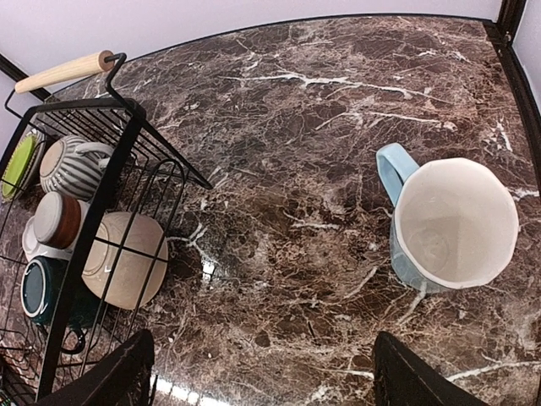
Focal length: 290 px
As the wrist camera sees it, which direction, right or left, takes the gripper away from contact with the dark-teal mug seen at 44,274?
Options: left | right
right
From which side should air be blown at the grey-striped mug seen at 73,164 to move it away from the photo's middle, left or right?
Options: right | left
right
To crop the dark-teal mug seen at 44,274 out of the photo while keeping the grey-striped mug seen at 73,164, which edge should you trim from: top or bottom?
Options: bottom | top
bottom
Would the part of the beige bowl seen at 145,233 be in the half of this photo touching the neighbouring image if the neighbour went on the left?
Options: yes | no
yes
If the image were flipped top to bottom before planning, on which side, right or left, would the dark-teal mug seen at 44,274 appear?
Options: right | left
left
